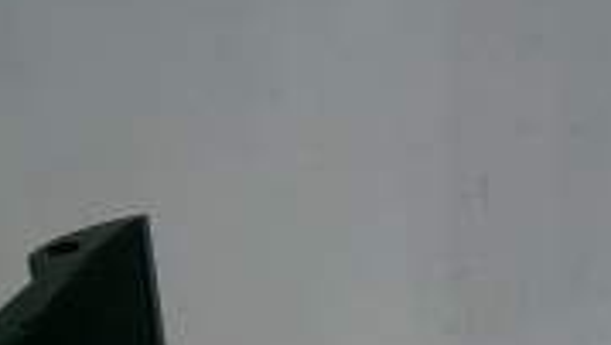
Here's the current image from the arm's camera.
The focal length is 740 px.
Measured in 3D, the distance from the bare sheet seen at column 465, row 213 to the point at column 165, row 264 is 131 millimetres.
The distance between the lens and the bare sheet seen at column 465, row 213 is 316 millimetres.
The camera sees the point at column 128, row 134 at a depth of 312 millimetres.
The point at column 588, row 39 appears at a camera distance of 292 millimetres.
